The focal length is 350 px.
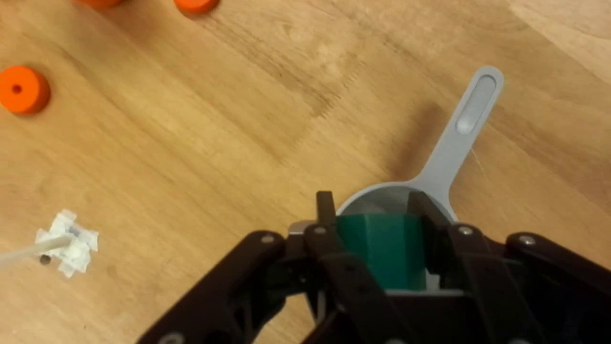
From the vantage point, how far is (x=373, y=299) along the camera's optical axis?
0.275ft

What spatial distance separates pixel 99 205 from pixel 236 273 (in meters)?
0.231

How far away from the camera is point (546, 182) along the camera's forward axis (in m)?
0.266

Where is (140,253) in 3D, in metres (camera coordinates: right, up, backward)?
(-0.133, -0.064, -0.279)

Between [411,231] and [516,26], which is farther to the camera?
[516,26]

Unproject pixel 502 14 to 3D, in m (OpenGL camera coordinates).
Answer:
(0.147, 0.120, -0.264)

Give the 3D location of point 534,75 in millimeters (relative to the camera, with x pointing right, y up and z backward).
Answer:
(172, 74, -265)

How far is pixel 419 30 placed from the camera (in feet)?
0.876

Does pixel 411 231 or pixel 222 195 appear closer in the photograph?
pixel 411 231

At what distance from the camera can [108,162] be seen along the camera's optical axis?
27.8cm

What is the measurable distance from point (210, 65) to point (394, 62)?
142 millimetres

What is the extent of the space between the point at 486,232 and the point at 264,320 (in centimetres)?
21.7

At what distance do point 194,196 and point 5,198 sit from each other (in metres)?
0.154

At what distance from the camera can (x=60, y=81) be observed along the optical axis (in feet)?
0.913

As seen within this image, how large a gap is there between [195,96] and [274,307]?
20.3 centimetres

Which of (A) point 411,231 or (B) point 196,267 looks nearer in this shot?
(A) point 411,231

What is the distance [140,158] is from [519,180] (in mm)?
294

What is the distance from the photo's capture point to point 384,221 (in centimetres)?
14.0

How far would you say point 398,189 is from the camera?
210 mm

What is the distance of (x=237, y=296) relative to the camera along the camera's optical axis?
93mm

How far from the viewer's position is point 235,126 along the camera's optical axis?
0.899ft
